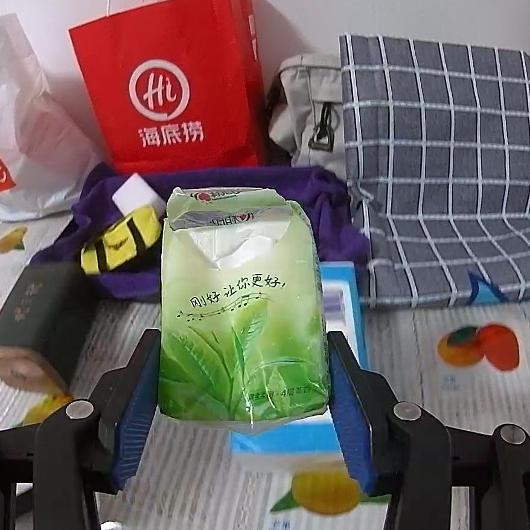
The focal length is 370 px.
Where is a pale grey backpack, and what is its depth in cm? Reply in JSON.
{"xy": [304, 99], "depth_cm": 44.6}
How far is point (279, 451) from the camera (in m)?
0.192
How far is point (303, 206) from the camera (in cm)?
44.4
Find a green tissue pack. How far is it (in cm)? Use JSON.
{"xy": [244, 341], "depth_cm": 10.1}
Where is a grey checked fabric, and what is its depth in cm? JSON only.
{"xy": [442, 123], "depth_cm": 36.1}
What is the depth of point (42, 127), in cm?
46.1
